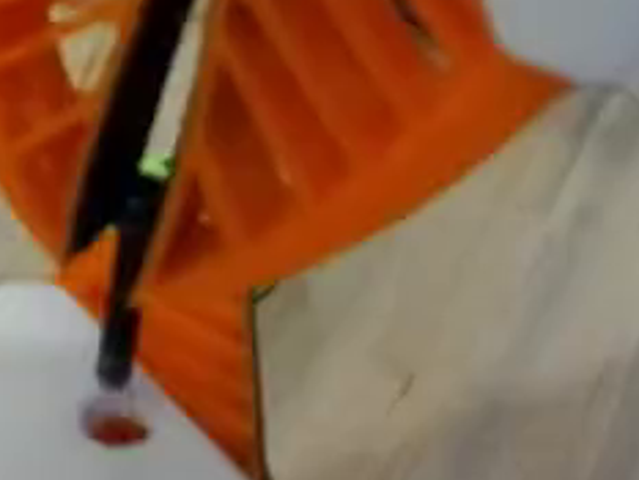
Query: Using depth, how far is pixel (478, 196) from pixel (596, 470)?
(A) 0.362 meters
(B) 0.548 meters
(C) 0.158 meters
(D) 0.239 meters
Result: (C) 0.158 meters
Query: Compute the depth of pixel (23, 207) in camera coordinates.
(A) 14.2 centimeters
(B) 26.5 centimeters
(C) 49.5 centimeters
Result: (A) 14.2 centimeters
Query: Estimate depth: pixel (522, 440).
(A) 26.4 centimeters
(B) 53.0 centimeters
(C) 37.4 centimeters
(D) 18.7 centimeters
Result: (C) 37.4 centimeters
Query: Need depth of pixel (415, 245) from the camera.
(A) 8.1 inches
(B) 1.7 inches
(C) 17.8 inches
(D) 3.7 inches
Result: (C) 17.8 inches
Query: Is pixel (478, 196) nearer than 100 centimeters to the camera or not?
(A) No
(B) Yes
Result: (B) Yes
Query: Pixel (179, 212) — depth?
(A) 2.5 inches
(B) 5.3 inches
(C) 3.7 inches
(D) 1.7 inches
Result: (B) 5.3 inches
